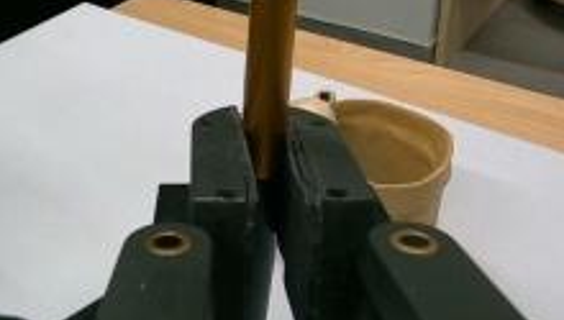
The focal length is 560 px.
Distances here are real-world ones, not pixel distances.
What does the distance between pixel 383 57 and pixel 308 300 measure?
472 millimetres

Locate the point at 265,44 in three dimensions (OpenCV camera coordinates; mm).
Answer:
(-3, -19, 93)

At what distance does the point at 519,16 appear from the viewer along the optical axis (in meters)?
1.857

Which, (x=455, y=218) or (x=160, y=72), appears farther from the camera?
(x=160, y=72)

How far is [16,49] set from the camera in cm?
54.6

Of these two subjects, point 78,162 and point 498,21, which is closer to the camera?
point 78,162

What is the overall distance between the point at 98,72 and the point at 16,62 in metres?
0.098

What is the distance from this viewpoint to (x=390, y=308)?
0.068 metres

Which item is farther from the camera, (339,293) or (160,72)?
(160,72)

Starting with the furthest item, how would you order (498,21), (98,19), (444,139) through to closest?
1. (498,21)
2. (98,19)
3. (444,139)

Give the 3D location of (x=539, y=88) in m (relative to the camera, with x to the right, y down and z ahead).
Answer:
(0.668, -0.192, 1.542)

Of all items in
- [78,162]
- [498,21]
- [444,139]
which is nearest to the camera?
[444,139]

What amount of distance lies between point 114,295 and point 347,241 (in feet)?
0.114

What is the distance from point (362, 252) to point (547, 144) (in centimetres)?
39.4

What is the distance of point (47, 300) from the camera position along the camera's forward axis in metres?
0.306

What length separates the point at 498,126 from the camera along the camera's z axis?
1.464ft

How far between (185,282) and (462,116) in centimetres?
42.4

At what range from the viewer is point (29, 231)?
34.8 centimetres

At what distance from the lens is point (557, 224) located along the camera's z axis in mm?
344

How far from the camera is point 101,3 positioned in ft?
4.613

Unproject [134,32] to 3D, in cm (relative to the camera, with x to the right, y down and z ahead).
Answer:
(-15.5, -13.5, 56.6)

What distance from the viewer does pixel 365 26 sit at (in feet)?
5.452

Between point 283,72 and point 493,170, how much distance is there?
31.6 cm
